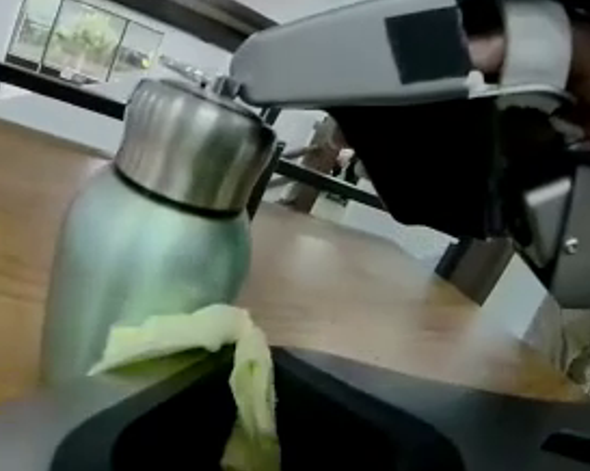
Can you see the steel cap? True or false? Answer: True
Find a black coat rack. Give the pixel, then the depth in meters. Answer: I can't see the black coat rack here.
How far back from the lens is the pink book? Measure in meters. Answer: No pink book in view, so I can't say.
